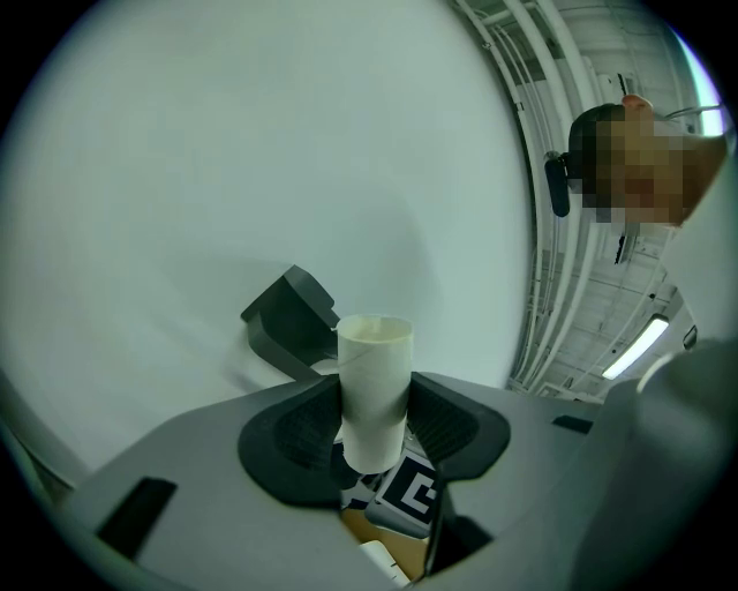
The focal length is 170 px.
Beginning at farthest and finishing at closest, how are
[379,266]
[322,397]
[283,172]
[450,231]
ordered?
[450,231] > [379,266] > [283,172] > [322,397]

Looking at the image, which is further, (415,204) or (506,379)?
(506,379)

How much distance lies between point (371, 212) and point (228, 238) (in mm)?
204

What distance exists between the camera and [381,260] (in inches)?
11.65

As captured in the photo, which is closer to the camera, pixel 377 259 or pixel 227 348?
pixel 227 348

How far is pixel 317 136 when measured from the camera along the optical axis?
0.603ft

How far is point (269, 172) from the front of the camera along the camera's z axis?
0.169 meters

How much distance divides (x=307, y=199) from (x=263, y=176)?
0.062 meters

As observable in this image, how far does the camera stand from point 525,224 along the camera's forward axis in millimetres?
900

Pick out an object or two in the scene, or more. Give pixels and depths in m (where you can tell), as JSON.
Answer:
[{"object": "empty cardboard tube", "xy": [375, 388], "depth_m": 0.079}, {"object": "holder", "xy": [291, 321]}]

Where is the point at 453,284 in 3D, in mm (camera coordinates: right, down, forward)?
(228, -26, 451)

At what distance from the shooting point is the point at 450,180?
1.144 feet

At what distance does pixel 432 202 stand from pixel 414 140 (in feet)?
0.433

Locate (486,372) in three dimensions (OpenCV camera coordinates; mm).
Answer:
(799, 544, 1018)

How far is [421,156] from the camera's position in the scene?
0.286 m

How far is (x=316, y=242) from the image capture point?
0.747 feet

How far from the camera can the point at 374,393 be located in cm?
8.0

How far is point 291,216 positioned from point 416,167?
0.834 feet
